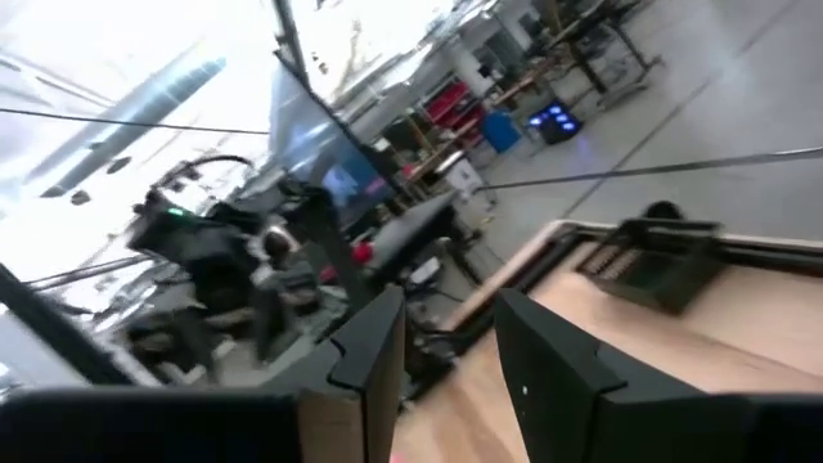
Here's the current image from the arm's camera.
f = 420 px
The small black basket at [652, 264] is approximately 15.8 centimetres in width.
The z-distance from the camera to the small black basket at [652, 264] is 55.4 centimetres.
